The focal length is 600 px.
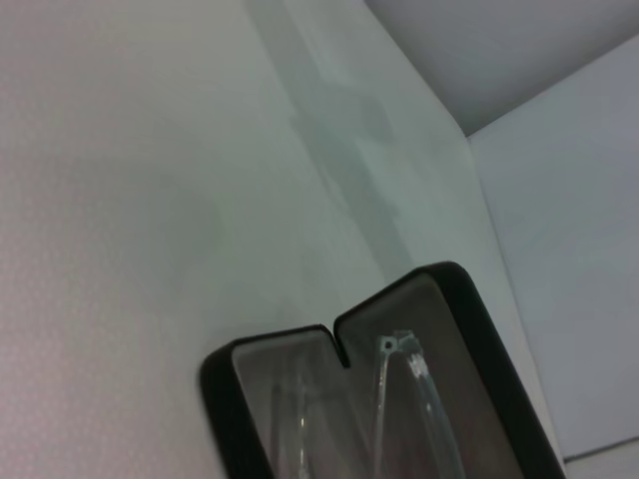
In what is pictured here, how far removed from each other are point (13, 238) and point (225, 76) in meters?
0.147

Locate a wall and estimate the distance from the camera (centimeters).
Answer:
(560, 201), 52.5 centimeters

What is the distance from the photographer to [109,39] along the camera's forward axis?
0.709ft

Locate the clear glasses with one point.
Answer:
[425,385]

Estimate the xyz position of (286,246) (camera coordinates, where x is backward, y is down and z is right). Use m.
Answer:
(-0.254, 0.002, -0.017)

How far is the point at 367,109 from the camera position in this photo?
419 mm

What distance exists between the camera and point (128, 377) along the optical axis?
0.161 metres

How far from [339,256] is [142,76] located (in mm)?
121

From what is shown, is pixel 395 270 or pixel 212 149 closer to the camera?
pixel 212 149

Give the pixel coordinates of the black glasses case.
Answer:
[228, 393]

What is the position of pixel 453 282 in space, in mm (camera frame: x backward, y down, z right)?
(-185, 13, 39)

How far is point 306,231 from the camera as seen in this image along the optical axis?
0.274 meters

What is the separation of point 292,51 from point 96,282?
0.227 m

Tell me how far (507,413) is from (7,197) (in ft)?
0.476

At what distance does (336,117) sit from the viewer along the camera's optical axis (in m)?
0.366

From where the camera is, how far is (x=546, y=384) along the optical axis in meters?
0.473

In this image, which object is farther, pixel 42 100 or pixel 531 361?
pixel 531 361

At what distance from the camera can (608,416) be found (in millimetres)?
434

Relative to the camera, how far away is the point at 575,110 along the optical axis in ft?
1.805

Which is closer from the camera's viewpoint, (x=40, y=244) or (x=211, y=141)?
(x=40, y=244)
